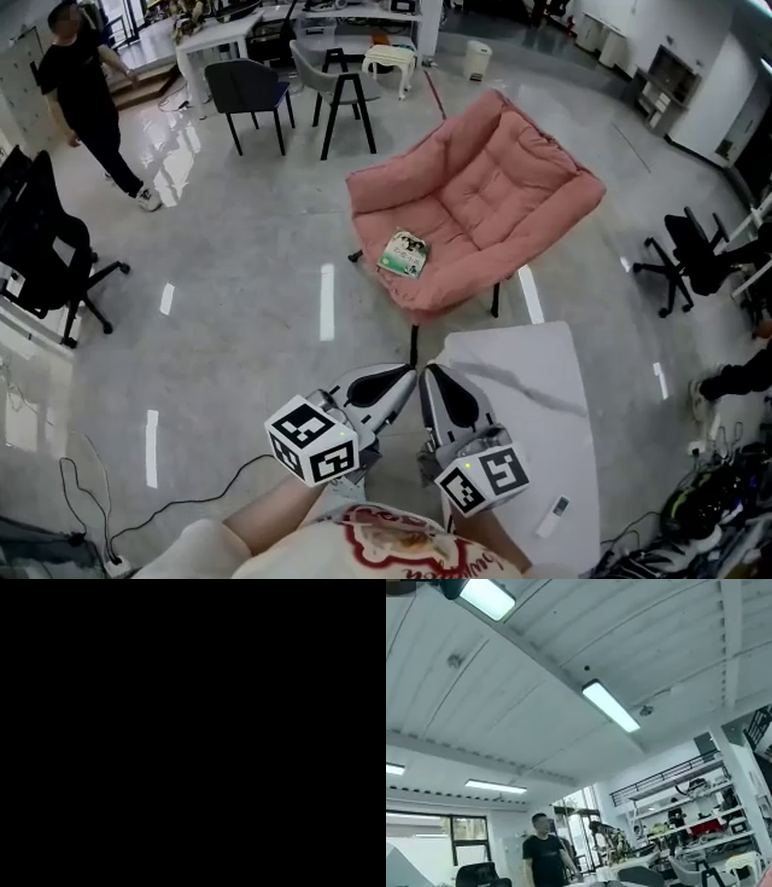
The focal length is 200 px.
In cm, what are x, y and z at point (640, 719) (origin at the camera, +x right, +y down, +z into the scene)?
(102.3, -24.7, 333.2)

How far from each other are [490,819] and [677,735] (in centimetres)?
467.3

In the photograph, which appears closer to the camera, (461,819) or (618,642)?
(618,642)

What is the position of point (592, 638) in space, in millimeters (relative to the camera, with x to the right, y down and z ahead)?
(121, -972, 2046)

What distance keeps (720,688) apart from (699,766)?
1.408 meters

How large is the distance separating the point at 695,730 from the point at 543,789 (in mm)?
3571

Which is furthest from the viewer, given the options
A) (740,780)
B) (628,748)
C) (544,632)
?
(628,748)

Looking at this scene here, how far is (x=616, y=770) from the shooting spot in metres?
4.152

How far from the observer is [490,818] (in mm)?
4404

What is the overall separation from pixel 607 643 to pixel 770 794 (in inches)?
201.05

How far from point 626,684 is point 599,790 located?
7.942ft

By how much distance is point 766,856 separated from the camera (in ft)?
6.053

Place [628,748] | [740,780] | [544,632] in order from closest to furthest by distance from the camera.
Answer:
[544,632]
[740,780]
[628,748]

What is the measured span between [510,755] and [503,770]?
12.68 inches

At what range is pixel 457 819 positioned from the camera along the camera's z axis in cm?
409.3

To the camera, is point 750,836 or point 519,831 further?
point 519,831

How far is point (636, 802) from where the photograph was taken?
3660 millimetres

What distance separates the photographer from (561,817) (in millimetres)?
4514

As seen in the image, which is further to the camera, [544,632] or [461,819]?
[461,819]

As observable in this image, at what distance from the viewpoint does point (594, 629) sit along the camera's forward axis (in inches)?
77.30

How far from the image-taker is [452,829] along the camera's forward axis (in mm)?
3872

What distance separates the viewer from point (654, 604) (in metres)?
1.786

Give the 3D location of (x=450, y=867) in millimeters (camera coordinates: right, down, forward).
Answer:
(-2939, 2715, 3375)
